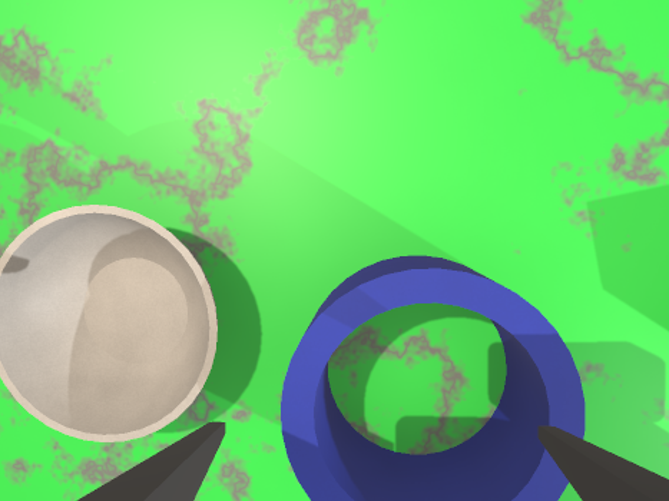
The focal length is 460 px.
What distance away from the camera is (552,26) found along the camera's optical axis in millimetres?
182

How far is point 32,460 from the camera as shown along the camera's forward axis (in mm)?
215

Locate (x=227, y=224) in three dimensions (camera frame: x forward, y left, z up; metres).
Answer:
(0.199, 0.046, 0.011)

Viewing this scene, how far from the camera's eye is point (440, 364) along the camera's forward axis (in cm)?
19.6

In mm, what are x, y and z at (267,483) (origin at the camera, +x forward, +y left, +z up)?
(206, 30, -104)

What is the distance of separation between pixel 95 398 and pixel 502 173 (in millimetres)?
192

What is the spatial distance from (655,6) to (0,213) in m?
0.286

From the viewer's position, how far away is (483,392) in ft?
0.641

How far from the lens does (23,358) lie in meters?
0.186

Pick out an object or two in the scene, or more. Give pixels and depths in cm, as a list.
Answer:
- bowl [100,324]: 20.3 cm

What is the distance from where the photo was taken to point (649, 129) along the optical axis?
18.2cm

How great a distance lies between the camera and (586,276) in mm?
188

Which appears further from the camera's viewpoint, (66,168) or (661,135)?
(66,168)

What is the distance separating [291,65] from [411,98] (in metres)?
0.052

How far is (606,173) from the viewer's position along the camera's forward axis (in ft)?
0.605

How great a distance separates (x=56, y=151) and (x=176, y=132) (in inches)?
2.14
